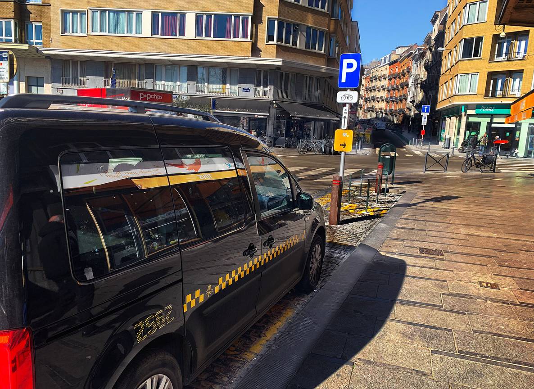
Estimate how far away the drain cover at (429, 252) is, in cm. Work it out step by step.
Opposite edges: (418, 250), (443, 253)
Physical size ≈ 40.7 cm
Size in the image = √((443 − 418)² + (253 − 250)²) = 25 px
Focal length ≈ 400 px
Depth = focal length × physical size / size in the image = 400 × 40.7 / 25 = 651.2 cm
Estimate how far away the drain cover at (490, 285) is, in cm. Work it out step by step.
Opposite edges: (478, 283), (499, 286)
Physical size ≈ 27.4 cm
Size in the image = √((499 − 478)² + (286 − 283)²) = 21 px
Depth = focal length × physical size / size in the image = 400 × 27.4 / 21 = 521.9 cm
